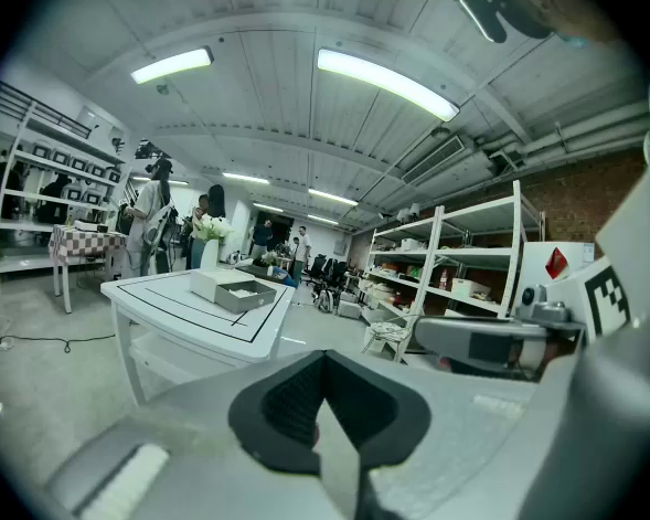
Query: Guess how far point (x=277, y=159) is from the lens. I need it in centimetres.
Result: I'd say 295.0 cm.
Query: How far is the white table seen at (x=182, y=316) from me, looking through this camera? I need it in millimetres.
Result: That's 328 mm.
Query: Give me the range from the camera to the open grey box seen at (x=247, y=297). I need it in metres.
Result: The camera is 0.489 m from the open grey box seen at (x=247, y=297).
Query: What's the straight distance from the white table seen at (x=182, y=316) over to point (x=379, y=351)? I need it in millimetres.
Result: About 2126 mm apart.
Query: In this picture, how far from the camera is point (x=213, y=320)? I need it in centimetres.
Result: Its depth is about 37.1 cm.
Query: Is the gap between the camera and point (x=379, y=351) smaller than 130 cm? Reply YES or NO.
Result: NO
